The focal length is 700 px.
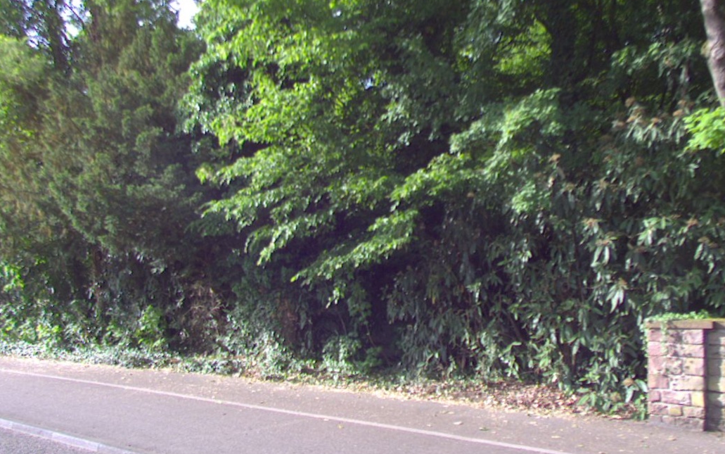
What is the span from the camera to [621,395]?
8.72m

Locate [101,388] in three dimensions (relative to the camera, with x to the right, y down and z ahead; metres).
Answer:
(-4.36, 2.62, 11.46)

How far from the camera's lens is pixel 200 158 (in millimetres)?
12725

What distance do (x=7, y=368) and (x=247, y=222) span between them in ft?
24.2

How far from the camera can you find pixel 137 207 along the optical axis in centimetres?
1157

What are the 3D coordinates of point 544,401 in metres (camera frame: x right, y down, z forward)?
(2.35, 2.19, 8.95)

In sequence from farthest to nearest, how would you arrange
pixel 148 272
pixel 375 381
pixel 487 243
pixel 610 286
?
pixel 148 272
pixel 375 381
pixel 487 243
pixel 610 286

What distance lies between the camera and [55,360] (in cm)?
1628

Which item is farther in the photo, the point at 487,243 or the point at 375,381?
the point at 375,381

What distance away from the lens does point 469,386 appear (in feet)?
32.1

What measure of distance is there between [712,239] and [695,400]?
204 cm

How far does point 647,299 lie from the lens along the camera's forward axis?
334 inches

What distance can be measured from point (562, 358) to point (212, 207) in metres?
6.87

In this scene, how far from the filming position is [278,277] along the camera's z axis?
1270 centimetres

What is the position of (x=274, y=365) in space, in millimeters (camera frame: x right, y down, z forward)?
(-1531, 2334, 11980)

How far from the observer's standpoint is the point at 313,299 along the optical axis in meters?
12.7

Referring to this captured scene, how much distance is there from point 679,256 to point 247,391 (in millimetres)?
6504

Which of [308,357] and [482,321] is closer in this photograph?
[482,321]

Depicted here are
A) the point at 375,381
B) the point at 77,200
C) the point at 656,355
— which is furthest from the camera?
the point at 77,200

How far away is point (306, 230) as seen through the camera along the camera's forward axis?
426 inches

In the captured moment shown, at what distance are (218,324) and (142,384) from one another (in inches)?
94.6

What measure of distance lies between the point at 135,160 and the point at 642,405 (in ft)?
30.8

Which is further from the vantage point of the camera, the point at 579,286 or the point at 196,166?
the point at 196,166
